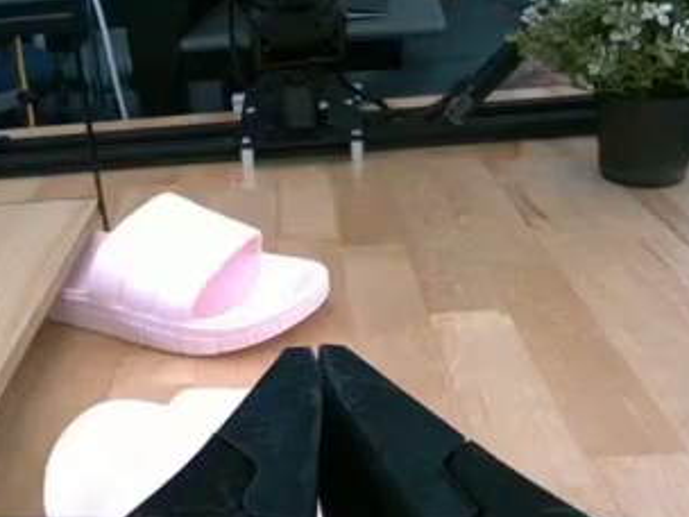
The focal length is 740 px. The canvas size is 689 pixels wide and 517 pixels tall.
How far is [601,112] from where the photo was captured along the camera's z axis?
2.058 feet

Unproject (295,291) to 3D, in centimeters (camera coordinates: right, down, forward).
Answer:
(-3.1, 2.0, 45.2)

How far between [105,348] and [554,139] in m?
0.498

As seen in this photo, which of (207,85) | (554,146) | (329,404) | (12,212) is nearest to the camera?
(329,404)

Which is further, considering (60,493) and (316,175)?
(316,175)

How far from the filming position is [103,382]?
0.414 meters

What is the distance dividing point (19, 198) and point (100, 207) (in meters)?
0.181

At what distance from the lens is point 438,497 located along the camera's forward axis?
0.209 feet

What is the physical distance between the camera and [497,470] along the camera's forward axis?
6.9 centimetres

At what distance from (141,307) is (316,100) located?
0.360m

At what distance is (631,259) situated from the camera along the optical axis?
525 mm

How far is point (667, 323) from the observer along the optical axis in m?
0.454

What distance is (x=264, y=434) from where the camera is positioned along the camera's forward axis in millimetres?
74

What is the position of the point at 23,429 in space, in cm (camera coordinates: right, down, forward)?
(-17.3, 9.3, 37.7)

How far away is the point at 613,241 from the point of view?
0.550 m

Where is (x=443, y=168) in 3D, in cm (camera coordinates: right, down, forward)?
(8.8, -8.3, 69.5)

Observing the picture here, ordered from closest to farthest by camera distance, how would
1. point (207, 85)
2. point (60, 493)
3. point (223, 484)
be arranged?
point (223, 484) → point (60, 493) → point (207, 85)

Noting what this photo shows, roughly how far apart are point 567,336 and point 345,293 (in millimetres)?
139

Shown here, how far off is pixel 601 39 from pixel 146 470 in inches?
17.62

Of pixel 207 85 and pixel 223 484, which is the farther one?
pixel 207 85

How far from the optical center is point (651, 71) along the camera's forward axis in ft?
1.865

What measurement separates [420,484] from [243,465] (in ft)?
0.052

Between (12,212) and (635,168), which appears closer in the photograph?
(12,212)
